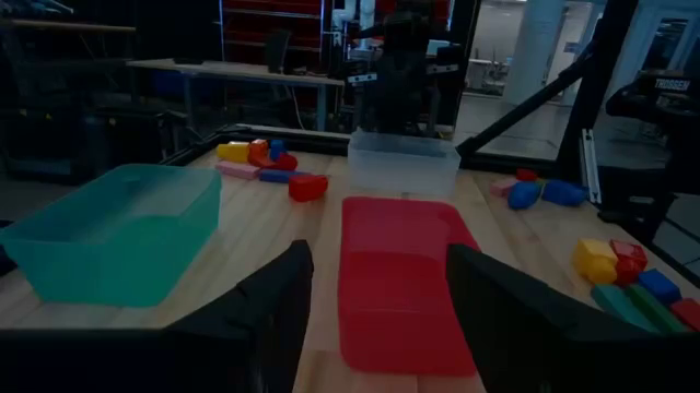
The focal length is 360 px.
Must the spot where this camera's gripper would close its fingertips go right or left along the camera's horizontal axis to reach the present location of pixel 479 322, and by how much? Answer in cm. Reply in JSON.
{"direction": "right", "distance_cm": 2.1}

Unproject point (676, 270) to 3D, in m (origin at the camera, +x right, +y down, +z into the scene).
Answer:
(0.403, 0.088, 0.436)

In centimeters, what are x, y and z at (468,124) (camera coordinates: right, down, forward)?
(143.0, -92.3, 435.2)

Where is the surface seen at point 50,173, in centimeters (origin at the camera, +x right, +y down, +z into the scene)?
(-207.6, -18.5, 241.1)

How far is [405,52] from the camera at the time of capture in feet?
1.765

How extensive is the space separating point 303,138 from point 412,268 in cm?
49.5

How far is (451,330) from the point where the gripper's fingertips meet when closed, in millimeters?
161

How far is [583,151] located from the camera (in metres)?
0.670

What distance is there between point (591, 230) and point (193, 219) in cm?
54.1

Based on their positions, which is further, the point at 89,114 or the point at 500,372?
the point at 89,114

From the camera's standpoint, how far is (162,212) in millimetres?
453

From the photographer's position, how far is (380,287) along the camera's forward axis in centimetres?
36.0

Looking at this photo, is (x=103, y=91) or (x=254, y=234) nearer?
(x=254, y=234)

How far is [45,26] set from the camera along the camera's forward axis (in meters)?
2.581

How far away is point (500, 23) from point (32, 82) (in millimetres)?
4444

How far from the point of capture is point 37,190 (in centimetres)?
232.6

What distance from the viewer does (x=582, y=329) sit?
5.8cm

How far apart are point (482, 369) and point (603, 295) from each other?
351 millimetres

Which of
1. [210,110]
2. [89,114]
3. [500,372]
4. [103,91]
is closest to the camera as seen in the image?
[500,372]

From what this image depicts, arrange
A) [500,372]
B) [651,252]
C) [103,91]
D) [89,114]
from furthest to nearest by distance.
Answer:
[103,91], [89,114], [651,252], [500,372]

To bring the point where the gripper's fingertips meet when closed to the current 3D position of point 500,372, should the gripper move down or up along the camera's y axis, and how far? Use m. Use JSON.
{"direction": "down", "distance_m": 0.019}

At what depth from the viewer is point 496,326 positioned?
0.258ft

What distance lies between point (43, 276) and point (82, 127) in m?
2.636

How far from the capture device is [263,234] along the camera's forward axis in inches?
17.24

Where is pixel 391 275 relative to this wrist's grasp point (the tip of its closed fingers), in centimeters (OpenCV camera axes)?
(3.1, 6.3, 27.2)

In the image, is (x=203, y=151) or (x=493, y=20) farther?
(x=493, y=20)

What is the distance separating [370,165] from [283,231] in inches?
8.12
